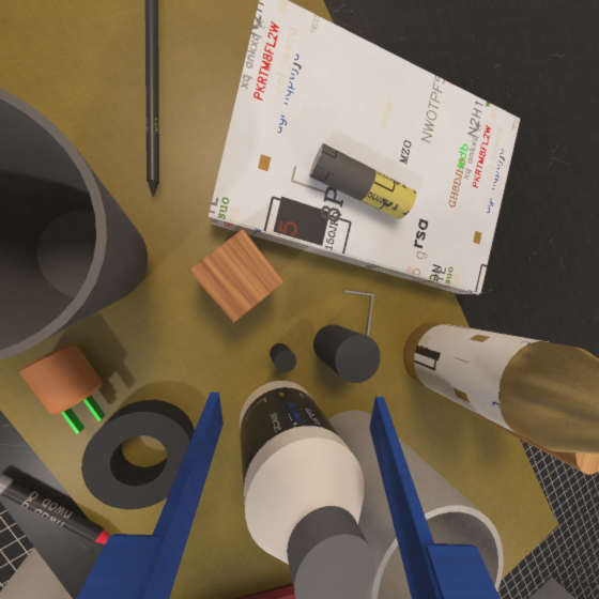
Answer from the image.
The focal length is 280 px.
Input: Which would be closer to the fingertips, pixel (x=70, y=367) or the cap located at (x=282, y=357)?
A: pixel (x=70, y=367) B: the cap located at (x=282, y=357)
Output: B
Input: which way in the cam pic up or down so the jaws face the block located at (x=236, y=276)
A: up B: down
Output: A
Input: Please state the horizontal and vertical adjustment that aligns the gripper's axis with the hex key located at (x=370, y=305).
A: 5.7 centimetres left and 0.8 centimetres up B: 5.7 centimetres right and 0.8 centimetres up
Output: B
